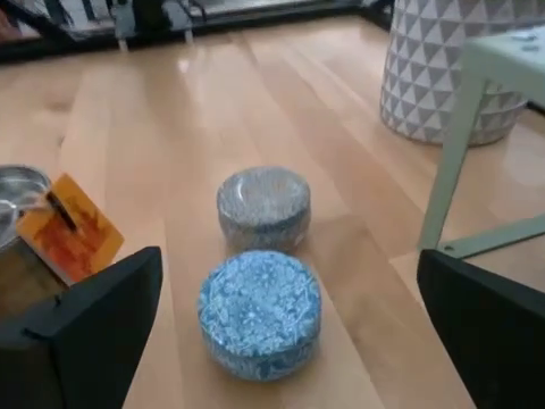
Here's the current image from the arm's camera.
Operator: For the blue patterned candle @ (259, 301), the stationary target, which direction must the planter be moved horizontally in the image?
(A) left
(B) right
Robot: (A)
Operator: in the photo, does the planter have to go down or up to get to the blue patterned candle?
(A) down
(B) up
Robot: (A)
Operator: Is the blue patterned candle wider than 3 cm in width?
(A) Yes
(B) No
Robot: (A)
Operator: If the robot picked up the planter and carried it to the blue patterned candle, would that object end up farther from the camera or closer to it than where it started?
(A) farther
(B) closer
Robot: (B)
